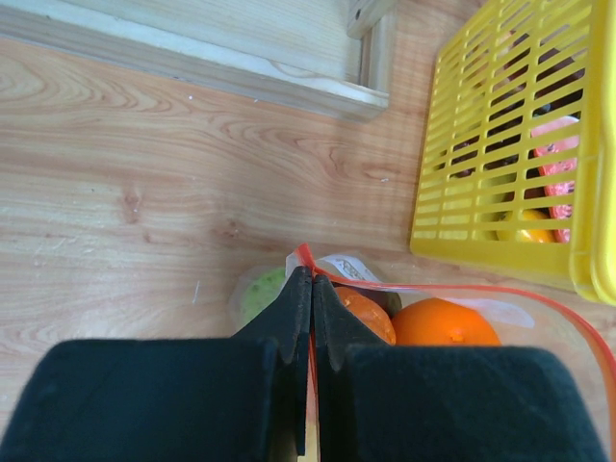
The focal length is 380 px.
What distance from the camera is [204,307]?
353 millimetres

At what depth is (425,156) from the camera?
0.429m

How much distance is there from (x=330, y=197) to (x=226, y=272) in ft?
0.441

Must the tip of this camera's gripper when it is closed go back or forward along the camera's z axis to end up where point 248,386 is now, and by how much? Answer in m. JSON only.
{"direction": "back", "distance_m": 0.116}

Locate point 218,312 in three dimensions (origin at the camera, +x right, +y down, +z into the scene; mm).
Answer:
(-90, 74, 357)

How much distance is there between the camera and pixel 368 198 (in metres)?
0.421

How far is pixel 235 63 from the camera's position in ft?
1.059

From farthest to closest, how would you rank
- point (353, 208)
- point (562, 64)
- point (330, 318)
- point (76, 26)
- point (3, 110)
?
point (353, 208) → point (3, 110) → point (76, 26) → point (562, 64) → point (330, 318)

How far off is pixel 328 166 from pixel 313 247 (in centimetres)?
9.0

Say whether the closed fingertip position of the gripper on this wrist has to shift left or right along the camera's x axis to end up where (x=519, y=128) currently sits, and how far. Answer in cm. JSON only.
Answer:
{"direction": "right", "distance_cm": 16.2}

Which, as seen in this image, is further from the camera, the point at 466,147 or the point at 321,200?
the point at 321,200

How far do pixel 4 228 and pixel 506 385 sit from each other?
37.9 cm

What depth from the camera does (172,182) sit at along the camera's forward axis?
0.349 m

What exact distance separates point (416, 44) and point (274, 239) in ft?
0.981

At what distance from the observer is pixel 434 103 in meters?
0.437

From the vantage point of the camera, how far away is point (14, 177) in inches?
12.01

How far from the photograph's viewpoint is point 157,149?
34.5 centimetres

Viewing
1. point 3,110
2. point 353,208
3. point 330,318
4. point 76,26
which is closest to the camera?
point 330,318

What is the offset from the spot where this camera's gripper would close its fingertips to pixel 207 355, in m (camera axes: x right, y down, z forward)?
(-0.009, -0.008, -0.115)

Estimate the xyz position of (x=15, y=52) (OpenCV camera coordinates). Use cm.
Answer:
(-24.9, -15.2, 31.0)

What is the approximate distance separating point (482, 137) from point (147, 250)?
319 mm

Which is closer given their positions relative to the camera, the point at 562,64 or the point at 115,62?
the point at 562,64

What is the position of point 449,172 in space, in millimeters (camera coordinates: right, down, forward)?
(135, -62, 376)

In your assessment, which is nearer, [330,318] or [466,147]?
[330,318]

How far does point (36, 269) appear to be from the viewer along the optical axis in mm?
307

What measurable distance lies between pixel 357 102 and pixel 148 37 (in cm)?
19.1

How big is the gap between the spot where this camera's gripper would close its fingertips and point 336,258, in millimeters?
242
